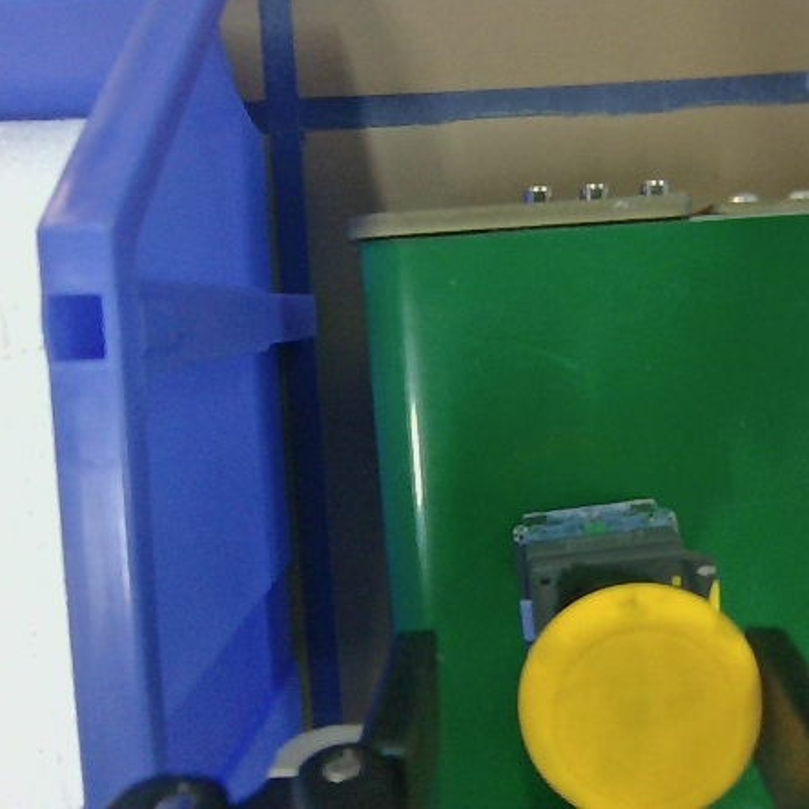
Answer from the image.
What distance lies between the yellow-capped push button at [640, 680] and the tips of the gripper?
Approx. 2cm.
